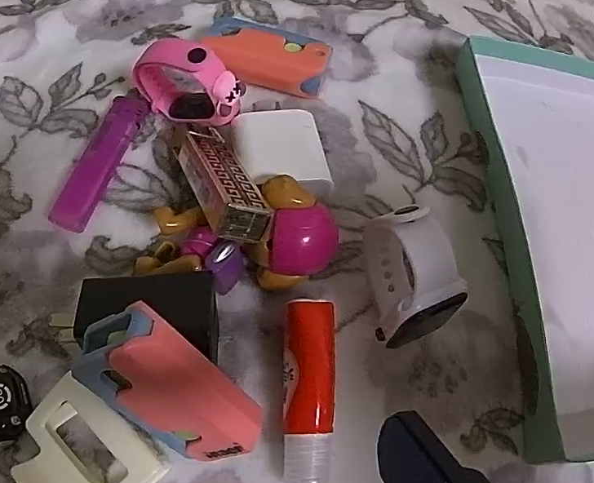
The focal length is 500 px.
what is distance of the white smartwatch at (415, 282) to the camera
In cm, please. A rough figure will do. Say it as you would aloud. eighteen centimetres
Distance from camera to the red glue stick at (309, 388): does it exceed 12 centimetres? yes
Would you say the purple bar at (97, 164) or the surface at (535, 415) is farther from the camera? the purple bar at (97, 164)
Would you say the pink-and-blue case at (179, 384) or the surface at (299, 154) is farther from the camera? the surface at (299, 154)
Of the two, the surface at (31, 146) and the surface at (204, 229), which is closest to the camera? the surface at (204, 229)
